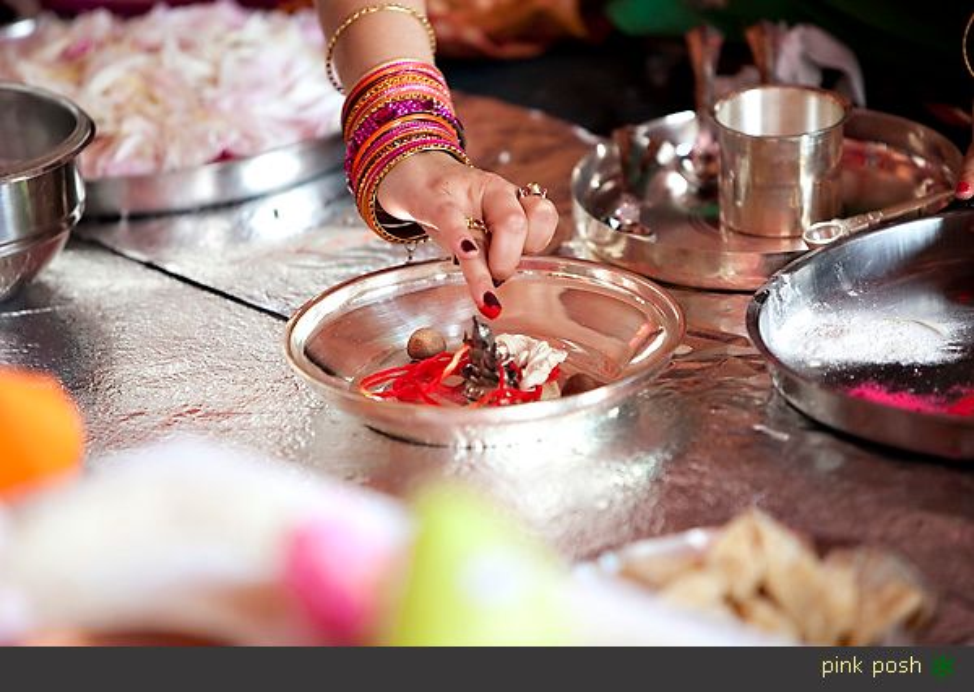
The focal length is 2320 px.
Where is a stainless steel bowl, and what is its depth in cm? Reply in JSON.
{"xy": [533, 306], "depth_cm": 132.6}
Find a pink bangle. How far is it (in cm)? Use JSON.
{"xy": [400, 114], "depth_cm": 135.3}
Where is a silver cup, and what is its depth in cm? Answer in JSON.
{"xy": [780, 158], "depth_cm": 137.8}
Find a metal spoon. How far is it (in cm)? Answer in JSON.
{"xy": [870, 220], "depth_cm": 135.1}
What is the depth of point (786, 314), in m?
1.28
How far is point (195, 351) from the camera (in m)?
1.36
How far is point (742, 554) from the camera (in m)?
1.05
